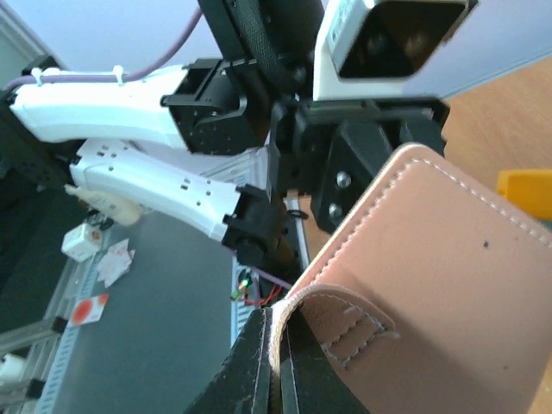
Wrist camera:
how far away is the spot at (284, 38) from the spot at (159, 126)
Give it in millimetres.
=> about 141 millimetres
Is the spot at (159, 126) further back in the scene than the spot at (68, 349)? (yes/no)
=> no
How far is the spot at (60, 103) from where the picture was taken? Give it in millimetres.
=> about 312 millimetres
